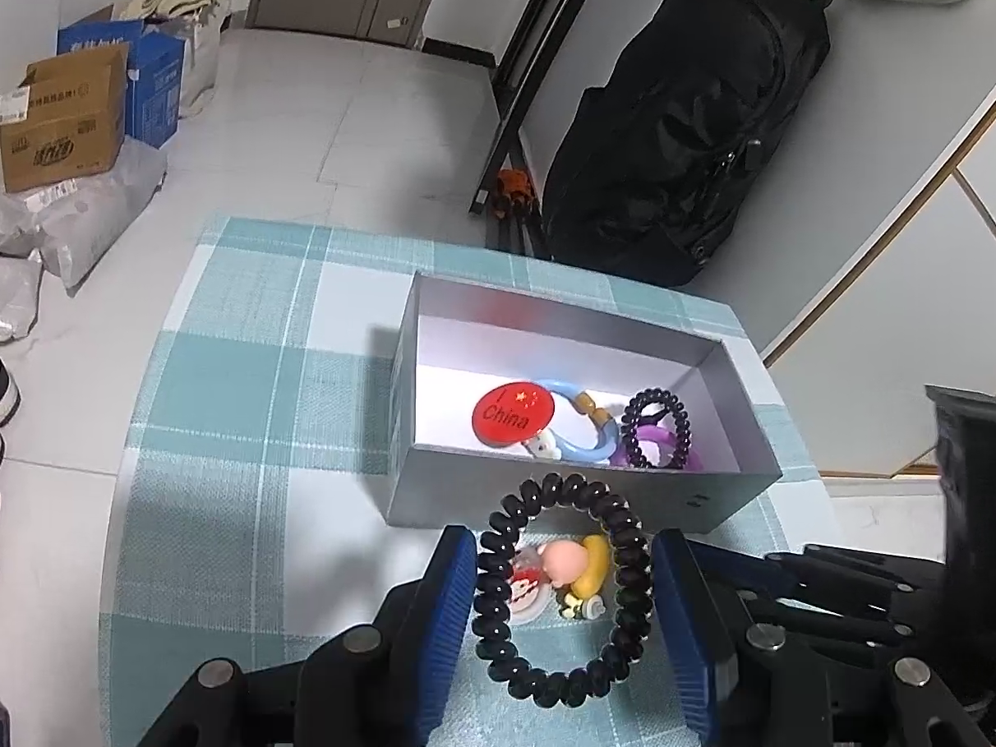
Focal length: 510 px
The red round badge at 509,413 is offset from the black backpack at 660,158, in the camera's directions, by 13.0 centimetres left, 27.2 centimetres down and 22.0 centimetres back.
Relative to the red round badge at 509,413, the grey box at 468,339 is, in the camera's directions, 2.2 centimetres left, 3.8 centimetres up and 0.4 centimetres forward.
